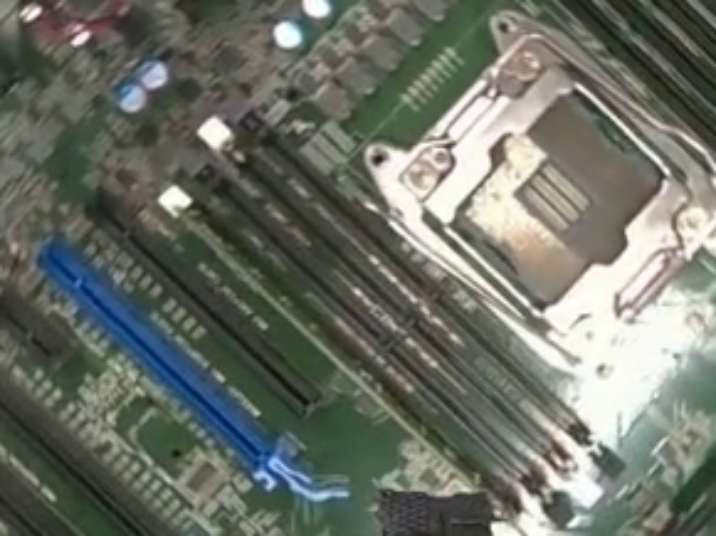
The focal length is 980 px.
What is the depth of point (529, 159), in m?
0.296
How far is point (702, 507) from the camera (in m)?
0.292
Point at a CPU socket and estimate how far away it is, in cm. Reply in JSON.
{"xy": [549, 191], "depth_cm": 29.8}
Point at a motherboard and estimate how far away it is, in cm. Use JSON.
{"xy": [438, 179], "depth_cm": 29.3}
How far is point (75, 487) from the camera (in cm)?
28.7
